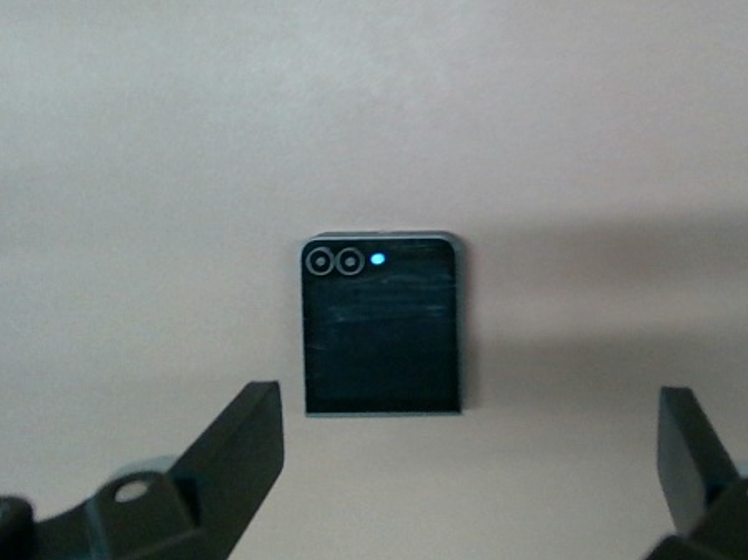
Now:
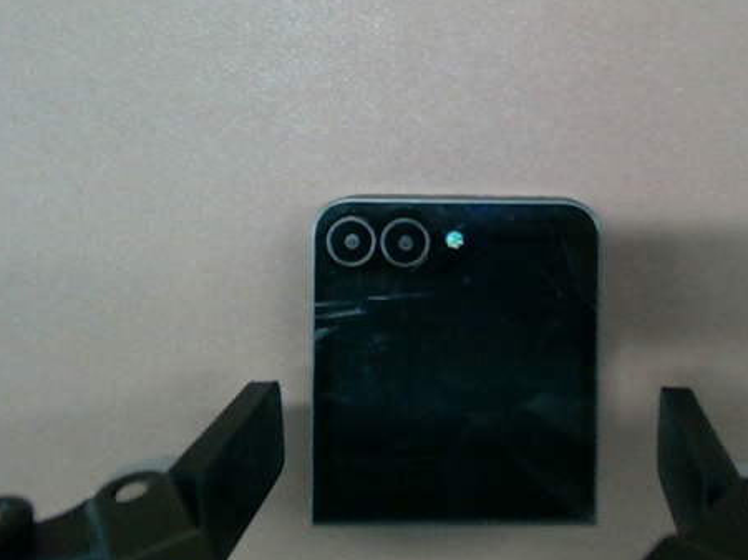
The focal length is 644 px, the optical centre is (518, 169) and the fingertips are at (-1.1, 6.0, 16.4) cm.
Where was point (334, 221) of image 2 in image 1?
[310, 250]
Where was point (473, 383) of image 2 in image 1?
[397, 337]
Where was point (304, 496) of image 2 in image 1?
[298, 403]
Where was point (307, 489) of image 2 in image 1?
[301, 399]
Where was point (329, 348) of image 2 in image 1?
[310, 321]
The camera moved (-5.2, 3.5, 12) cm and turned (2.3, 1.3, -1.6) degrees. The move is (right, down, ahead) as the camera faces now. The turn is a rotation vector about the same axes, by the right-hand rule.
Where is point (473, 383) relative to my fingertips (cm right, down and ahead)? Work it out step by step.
In image 1: (397, 337)
Lens distortion: small
With the camera's turn undone = (397, 337) rotated by (-2.3, -1.3, 1.6) degrees = (375, 362)
Parallax in x = 375 - 473 = -98 px
Pixels from centre = 375 - 518 = -143 px
Depth = (focal length * move right - pixels from centre * move ahead) / parallax = (644 * (-5.2) - (-143) * 12) / (-98) = (-3348.8 - (-1716)) / (-98) = -1632.8 / (-98) = 16.7 cm
Right of the camera = (x - centre x) * depth / focal length = (473 - 518) * 16.7 / 644 = -1.2 cm
Down from the camera = (y - centre y) * depth / focal length = (383 - 169) * 16.7 / 644 = 5.5 cm
Offset = (right, down, depth) - fingertips = (-1.2, 5.5, 16.7) - (-1.1, 6.0, 16.4) = (-0.1, -0.5, 0.3) cm
Between the fingers? yes
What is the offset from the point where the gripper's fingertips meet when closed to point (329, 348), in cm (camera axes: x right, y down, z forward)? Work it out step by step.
In image 1: (310, 321)
Lens distortion: too large to triangulate
Estimated depth ~ 16.3 cm
Right of the camera = (x - centre x) * depth / focal length = (329 - 518) * 16.3 / 644 = -4.8 cm
Down from the camera = (y - centre y) * depth / focal length = (348 - 169) * 16.3 / 644 = 4.5 cm
Offset = (right, down, depth) - fingertips = (-4.8, 4.5, 16.3) - (-1.1, 6.0, 16.4) = (-3.7, -1.5, -0.1) cm
Between the fingers? maybe
